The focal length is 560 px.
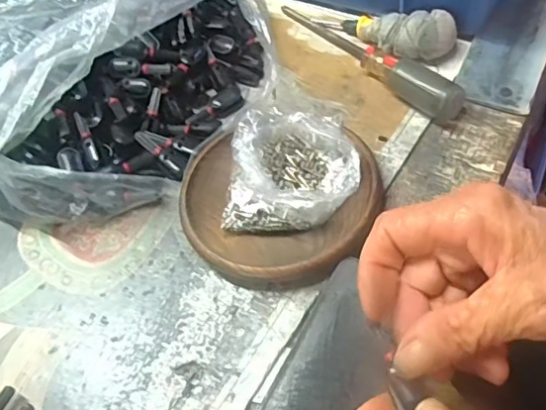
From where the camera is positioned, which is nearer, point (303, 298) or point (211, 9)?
point (303, 298)

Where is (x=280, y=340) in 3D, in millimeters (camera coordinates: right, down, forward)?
(4, 69, 287)

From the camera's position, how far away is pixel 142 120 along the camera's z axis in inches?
14.59

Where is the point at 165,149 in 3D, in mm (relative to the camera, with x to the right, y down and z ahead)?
(-68, -36, 360)

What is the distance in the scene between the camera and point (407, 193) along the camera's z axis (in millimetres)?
329

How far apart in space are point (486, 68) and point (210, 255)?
22.0 centimetres

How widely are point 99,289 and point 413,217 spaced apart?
0.19 metres

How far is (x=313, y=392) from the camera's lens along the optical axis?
0.850ft

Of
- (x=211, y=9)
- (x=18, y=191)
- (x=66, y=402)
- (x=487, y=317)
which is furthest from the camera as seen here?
(x=211, y=9)

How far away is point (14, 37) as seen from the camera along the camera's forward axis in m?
0.37

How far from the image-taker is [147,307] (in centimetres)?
31.4

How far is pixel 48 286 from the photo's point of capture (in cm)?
33.4

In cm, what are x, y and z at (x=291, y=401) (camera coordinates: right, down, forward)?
(0.9, 9.0, 25.7)

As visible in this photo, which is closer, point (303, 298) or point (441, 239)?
point (441, 239)

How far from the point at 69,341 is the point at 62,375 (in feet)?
0.06

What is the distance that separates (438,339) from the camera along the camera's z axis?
213 mm

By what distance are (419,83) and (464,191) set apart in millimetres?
150

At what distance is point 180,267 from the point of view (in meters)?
0.32

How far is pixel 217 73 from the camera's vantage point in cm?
39.7

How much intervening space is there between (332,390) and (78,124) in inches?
9.08

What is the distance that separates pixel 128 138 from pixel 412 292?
8.35 inches

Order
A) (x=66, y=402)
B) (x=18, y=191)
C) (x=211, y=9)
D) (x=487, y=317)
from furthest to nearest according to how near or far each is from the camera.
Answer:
(x=211, y=9) > (x=18, y=191) > (x=66, y=402) > (x=487, y=317)
